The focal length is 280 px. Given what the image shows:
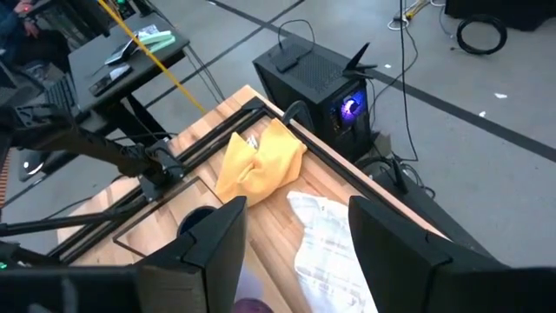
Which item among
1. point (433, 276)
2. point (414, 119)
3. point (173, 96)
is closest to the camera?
point (433, 276)

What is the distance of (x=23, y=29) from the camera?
2.91 metres

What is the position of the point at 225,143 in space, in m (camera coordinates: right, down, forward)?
(-0.151, -0.051, 0.861)

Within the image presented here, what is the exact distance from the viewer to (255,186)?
0.66m

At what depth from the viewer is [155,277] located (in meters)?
0.04

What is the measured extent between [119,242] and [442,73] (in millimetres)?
2099

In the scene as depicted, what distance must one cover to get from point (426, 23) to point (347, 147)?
1.61 metres

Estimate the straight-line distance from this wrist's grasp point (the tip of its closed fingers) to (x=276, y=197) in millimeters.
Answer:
588

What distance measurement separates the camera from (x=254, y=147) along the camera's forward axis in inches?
31.32

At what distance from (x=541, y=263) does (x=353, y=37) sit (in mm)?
2087

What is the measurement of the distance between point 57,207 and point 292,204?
256.7 centimetres

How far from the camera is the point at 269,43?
292.2 cm

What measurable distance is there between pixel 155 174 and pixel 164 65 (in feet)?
1.63

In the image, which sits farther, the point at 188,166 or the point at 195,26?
the point at 195,26

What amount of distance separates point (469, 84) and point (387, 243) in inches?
84.65

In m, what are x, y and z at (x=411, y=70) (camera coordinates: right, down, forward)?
(0.974, -0.637, 2.013)

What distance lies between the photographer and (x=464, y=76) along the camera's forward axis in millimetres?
1836

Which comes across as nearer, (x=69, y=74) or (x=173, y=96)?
(x=69, y=74)

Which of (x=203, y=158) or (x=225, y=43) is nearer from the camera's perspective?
(x=203, y=158)

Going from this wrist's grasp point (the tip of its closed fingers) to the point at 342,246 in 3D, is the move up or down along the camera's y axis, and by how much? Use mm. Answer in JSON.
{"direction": "down", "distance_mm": 140}

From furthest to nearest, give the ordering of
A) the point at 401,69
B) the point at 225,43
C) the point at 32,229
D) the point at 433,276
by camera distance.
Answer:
1. the point at 225,43
2. the point at 401,69
3. the point at 32,229
4. the point at 433,276

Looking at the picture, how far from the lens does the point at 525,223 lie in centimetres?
125.3

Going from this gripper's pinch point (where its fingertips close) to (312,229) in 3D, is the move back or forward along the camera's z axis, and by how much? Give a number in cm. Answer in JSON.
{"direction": "forward", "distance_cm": 47.0}

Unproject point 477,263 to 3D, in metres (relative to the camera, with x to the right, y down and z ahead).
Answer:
(0.043, 0.022, 0.060)

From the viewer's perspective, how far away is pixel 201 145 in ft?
2.89

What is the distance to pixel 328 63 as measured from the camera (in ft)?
4.07

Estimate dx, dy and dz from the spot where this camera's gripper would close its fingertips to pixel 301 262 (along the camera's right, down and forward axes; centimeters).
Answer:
(4.0, 18.0, 44.1)
